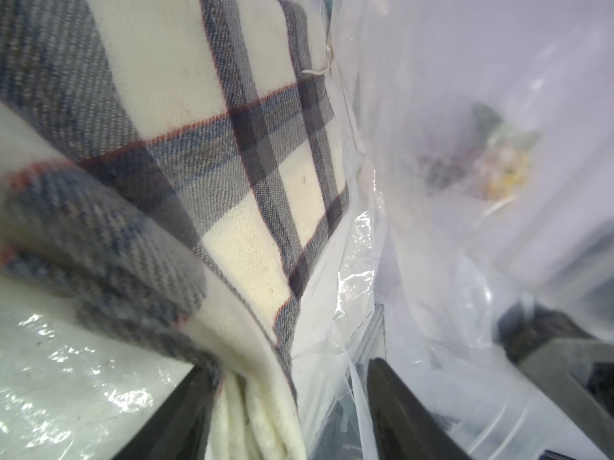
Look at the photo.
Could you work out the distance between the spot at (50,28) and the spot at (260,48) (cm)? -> 14.1 cm
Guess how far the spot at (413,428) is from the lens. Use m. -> 0.067 m
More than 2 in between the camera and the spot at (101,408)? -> yes
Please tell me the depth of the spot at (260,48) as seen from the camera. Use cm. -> 19.5 cm
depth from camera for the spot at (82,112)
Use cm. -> 9.0 cm
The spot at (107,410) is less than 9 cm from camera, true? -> no
